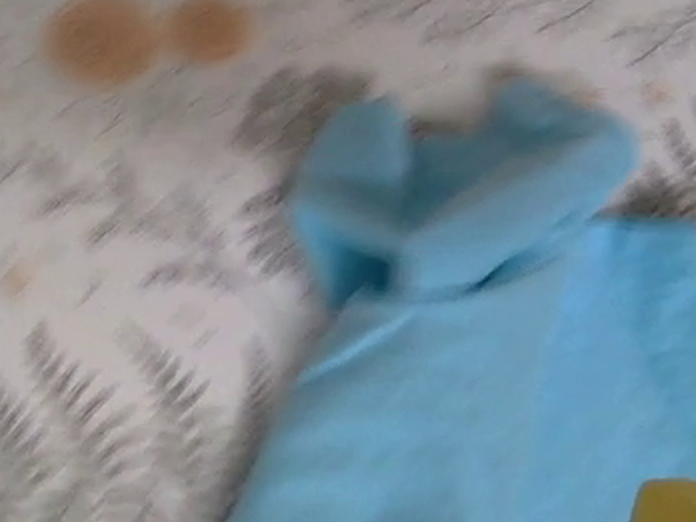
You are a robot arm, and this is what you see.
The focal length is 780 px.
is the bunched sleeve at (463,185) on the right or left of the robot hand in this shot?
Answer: right
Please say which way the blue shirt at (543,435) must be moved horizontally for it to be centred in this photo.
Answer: left
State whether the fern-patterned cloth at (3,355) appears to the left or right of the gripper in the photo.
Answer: left
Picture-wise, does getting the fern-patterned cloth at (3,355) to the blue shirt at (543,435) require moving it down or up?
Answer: down
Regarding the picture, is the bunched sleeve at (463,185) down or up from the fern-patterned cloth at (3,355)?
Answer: up
